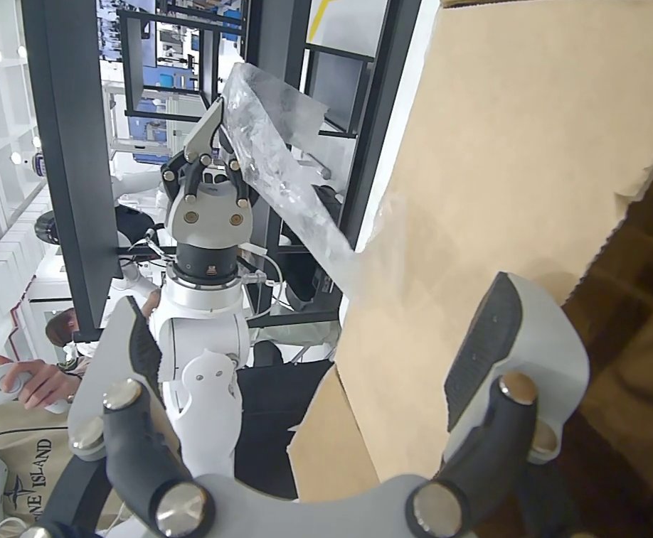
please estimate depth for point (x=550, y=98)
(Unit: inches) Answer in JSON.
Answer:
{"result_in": 4.1}
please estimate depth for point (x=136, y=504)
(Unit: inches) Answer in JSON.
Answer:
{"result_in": 2.4}
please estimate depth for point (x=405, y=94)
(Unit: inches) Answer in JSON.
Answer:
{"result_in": 17.0}
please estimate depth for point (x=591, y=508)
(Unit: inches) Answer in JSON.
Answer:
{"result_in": 8.6}
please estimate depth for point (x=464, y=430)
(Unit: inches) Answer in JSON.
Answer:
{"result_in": 3.0}
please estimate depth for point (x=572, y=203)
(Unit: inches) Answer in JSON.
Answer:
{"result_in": 4.0}
